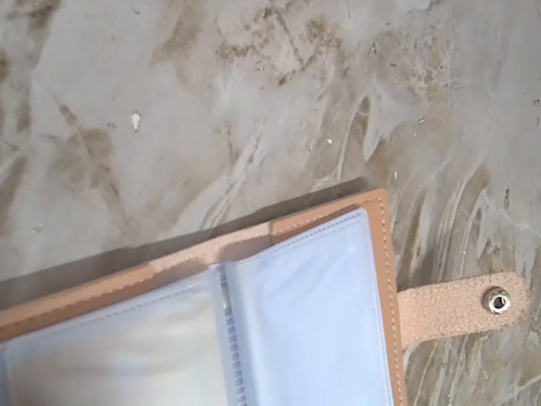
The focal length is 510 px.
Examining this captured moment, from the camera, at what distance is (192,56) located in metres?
0.145

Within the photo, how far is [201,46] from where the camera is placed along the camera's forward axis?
0.147 meters

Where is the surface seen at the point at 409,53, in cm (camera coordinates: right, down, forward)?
(5.3, -5.4, 22.1)

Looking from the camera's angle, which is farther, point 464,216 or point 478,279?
point 464,216

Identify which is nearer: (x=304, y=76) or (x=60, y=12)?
(x=60, y=12)

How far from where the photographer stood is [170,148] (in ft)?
0.452

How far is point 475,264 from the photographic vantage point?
0.844 feet

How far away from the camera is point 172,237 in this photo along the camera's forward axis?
0.137m

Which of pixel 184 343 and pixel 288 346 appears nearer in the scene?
pixel 184 343

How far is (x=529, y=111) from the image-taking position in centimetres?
30.1

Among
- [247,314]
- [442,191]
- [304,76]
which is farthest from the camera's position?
[442,191]

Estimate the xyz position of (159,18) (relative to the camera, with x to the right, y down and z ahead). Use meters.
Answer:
(-0.030, -0.045, 0.137)

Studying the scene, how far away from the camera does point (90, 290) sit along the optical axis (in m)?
0.114

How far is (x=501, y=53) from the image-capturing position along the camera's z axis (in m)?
0.278

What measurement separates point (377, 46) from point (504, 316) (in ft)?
0.364

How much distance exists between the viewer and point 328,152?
184 millimetres

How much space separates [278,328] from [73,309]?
62 mm

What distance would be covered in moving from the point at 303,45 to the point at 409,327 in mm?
109

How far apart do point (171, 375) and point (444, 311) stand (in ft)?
0.426

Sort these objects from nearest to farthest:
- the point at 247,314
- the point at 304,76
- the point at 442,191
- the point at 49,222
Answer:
the point at 49,222, the point at 247,314, the point at 304,76, the point at 442,191

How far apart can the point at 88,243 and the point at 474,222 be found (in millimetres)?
195

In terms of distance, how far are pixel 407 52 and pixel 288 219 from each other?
96 millimetres

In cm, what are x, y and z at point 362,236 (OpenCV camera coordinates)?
(3.0, 1.2, 18.1)
